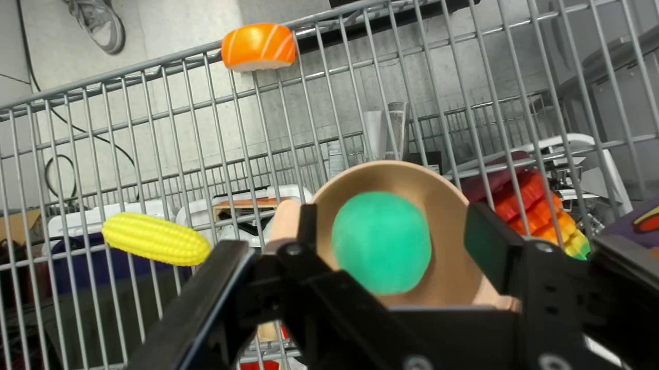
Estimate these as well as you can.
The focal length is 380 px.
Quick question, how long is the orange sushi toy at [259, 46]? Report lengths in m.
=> ~0.059 m
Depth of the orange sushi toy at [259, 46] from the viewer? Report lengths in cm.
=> ~28.1 cm
